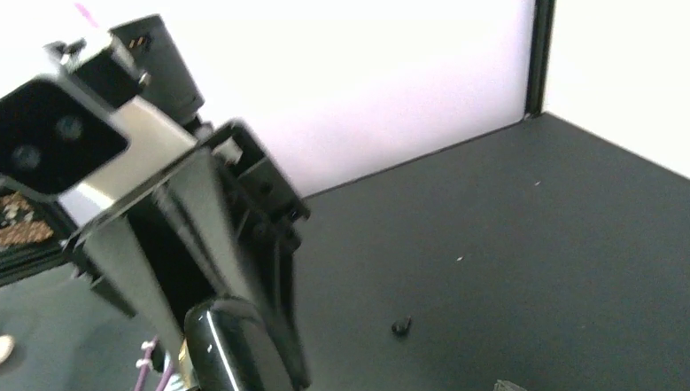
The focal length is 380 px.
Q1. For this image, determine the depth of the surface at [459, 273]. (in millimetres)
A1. I'd say 546 millimetres.

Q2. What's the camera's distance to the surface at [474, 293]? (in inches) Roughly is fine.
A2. Somewhere near 20 inches.

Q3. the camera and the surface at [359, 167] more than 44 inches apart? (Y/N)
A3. N

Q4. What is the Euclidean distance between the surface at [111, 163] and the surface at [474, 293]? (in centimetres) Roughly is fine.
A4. I get 47 centimetres.

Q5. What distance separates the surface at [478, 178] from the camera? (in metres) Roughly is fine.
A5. About 0.71 metres.

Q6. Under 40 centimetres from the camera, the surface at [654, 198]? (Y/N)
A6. N

